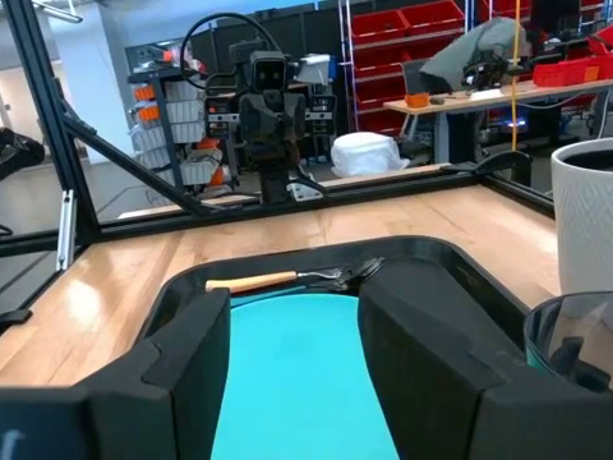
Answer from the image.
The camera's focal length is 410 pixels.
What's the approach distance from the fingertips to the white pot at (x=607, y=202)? Around 0.182 metres to go.
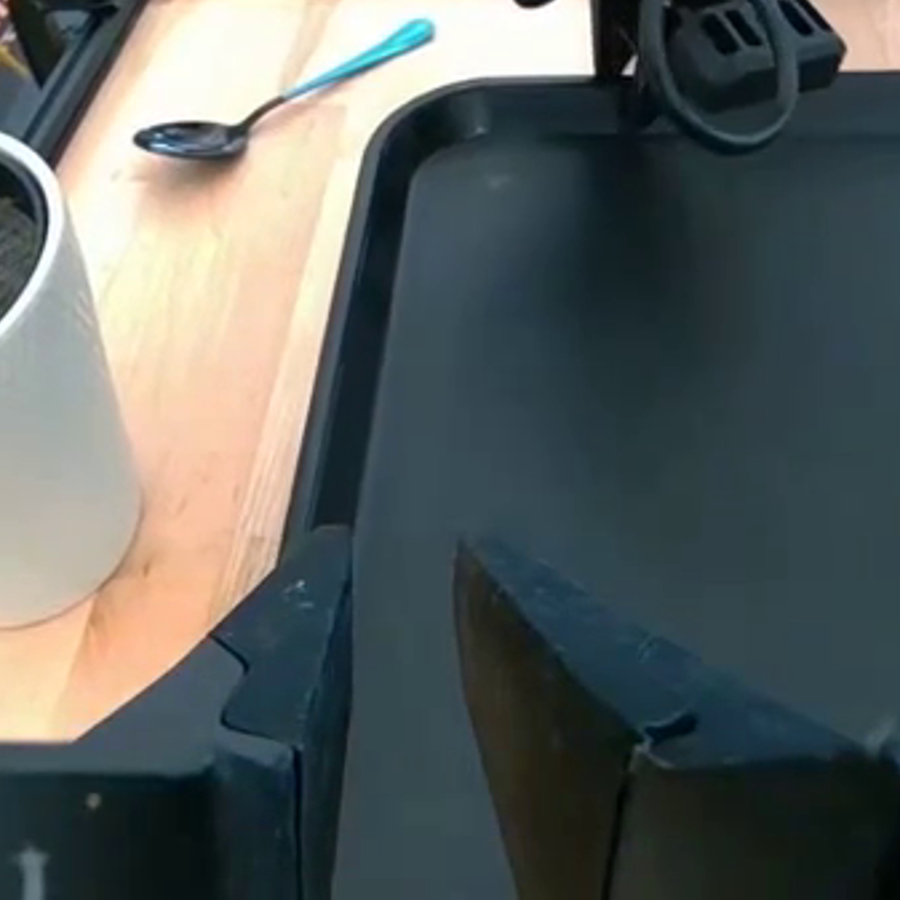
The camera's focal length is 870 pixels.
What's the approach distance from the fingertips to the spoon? Around 0.382 metres to go.
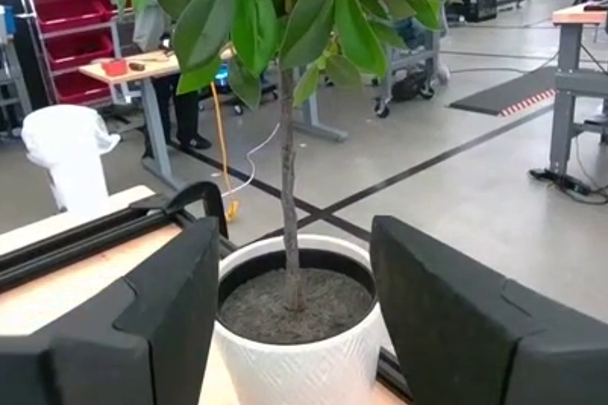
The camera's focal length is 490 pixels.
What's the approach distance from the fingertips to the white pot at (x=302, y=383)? Around 0.136 metres to go.
